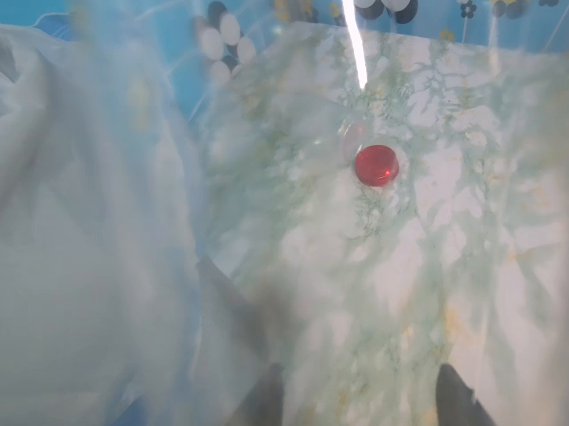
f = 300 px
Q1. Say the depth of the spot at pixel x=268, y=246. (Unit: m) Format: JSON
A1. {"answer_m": 0.398}

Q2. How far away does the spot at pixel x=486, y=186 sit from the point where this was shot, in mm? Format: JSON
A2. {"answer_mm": 341}

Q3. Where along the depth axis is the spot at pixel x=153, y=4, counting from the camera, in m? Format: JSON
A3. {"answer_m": 0.558}

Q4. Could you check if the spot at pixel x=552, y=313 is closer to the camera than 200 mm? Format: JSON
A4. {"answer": false}

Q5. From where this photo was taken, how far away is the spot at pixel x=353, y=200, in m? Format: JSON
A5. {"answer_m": 0.395}

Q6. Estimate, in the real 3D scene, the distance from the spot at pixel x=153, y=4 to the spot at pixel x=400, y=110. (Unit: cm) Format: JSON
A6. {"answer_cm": 44.5}

